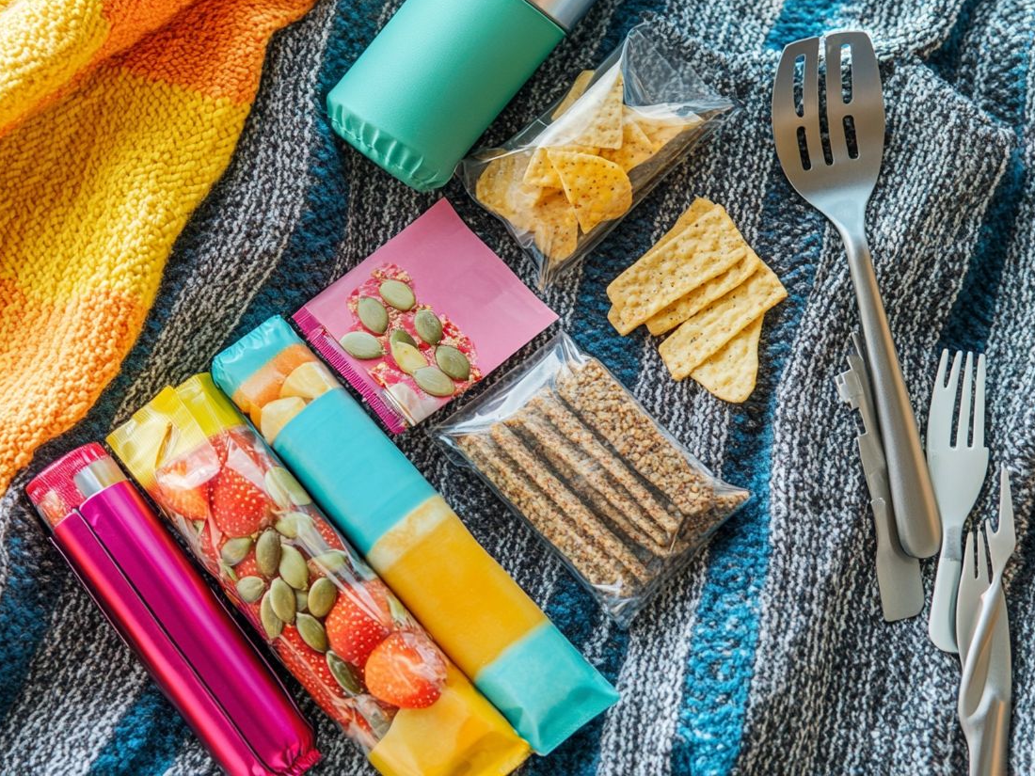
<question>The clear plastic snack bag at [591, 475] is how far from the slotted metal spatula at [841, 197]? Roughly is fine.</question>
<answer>Roughly 0.16 m.</answer>
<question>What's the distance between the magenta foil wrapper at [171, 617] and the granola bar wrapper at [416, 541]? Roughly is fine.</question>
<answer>Roughly 0.10 m.</answer>
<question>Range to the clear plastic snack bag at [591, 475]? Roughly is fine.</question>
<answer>Roughly 0.61 m.</answer>
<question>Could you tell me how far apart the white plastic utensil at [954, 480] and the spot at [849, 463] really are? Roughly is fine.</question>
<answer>Roughly 0.04 m.</answer>
